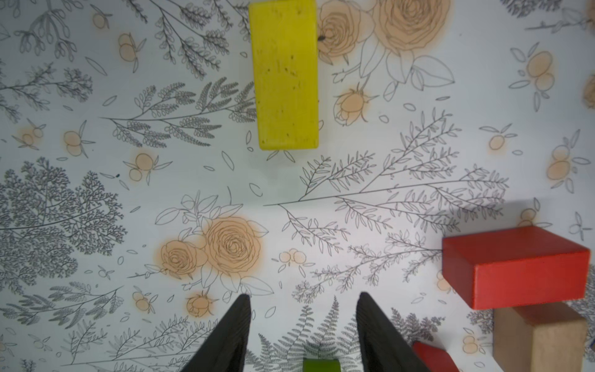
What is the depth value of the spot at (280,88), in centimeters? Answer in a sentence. I'd say 9.6 centimeters.
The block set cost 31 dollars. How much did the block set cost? 31 dollars.
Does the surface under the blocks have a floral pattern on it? Yes, it does.
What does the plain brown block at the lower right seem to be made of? It looks like wood.
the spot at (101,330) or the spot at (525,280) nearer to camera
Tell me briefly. Closer: the spot at (525,280)
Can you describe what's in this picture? Two dark gripper fingers reach over a white surface printed with flowers and leafy sprigs, with yellow, red, green and plain brown blocks lying on it.
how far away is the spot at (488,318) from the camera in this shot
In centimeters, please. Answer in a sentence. The depth is 15.4 centimeters.
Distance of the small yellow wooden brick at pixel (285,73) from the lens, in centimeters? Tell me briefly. Close to 9.5 centimeters.
